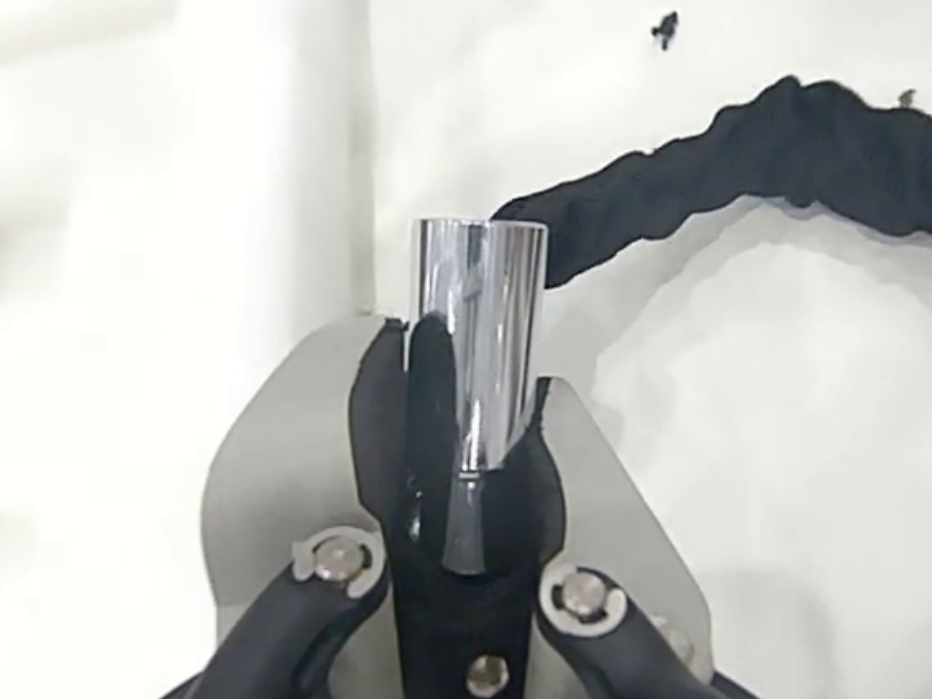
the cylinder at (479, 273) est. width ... 1.7cm
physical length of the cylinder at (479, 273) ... 4.8cm
